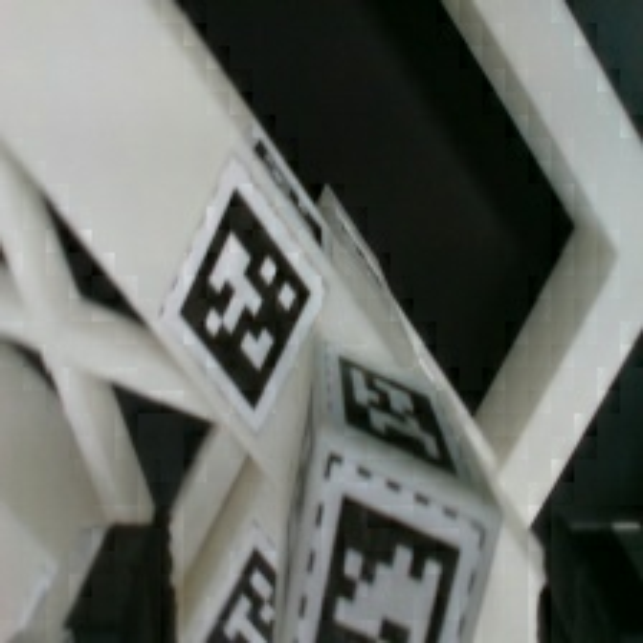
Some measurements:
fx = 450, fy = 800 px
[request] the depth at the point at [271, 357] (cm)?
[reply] The camera is 10.5 centimeters from the point at [271, 357].
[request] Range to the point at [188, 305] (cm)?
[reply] I'd estimate 10.3 centimeters.
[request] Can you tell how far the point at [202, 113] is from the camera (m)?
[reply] Around 0.098 meters.
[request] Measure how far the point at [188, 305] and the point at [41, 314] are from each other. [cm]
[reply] 3.8 centimeters or so.
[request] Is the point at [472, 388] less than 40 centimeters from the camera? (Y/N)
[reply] Y
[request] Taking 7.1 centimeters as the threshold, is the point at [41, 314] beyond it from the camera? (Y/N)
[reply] Y
